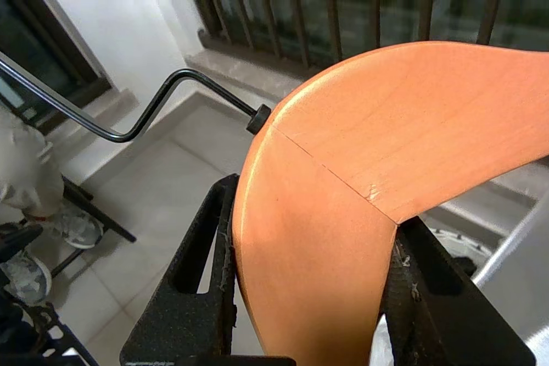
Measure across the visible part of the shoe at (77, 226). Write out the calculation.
Real size ≈ 11.4 cm
Opposite edges: (66, 242), (86, 213)
Size in pixels = √((86 − 66)² + (242 − 213)²) = 35 px
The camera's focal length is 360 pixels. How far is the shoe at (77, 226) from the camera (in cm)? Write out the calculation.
Depth = focal length × real size ÷ size in pixels = 360 × 11.4 ÷ 35 = 117.3 cm
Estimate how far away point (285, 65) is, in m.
1.178
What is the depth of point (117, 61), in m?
1.399
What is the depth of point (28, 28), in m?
1.268
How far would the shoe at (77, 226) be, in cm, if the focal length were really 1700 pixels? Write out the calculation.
Depth = focal length × real size ÷ size in pixels = 1700 × 11.4 ÷ 35 = 553.7 cm
